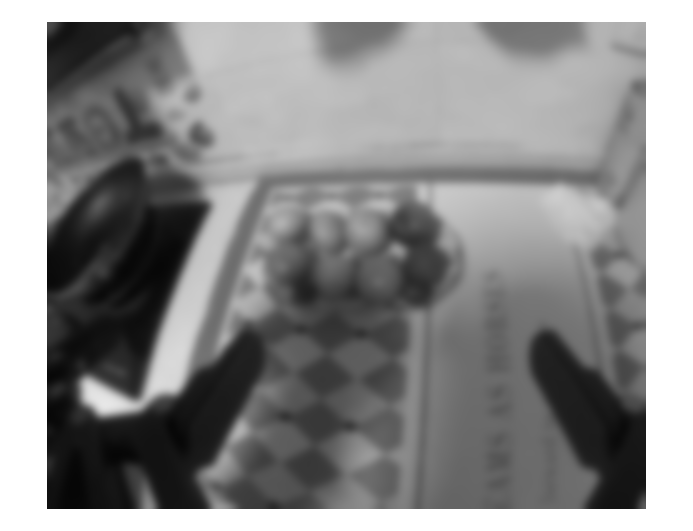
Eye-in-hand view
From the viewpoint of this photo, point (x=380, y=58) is 16in away.
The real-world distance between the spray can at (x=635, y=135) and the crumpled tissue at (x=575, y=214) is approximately 6in.
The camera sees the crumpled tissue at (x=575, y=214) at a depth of 17in.
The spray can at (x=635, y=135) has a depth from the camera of 13in.
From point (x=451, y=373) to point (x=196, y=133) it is 24in.
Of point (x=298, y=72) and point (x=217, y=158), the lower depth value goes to point (x=298, y=72).
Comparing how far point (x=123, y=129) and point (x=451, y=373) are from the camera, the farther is point (x=123, y=129).
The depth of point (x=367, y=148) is 22in.
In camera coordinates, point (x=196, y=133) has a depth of 23in.
